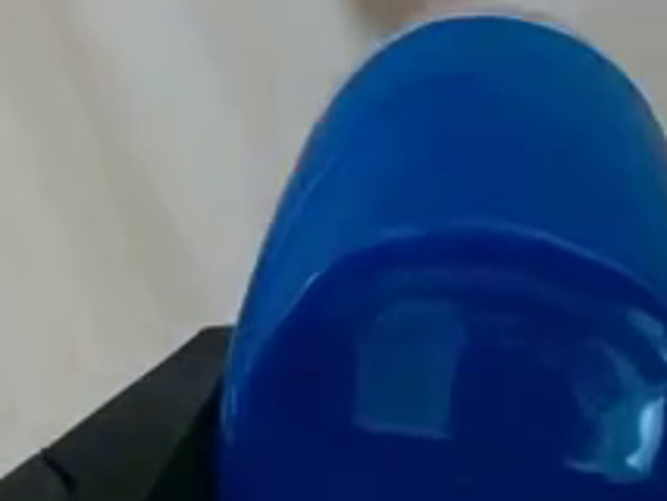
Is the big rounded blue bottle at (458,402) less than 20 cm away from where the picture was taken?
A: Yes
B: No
A
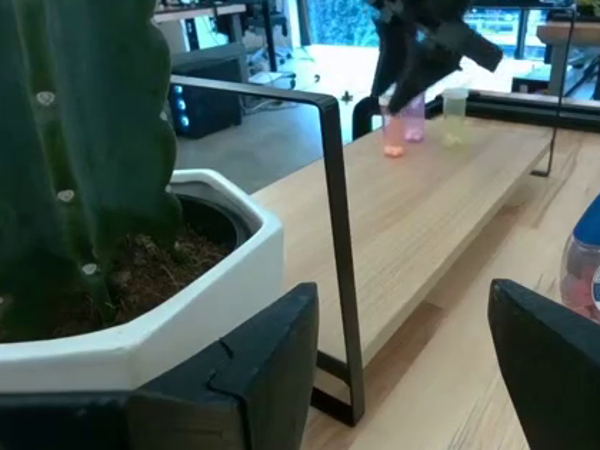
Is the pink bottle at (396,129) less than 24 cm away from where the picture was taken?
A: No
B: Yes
A
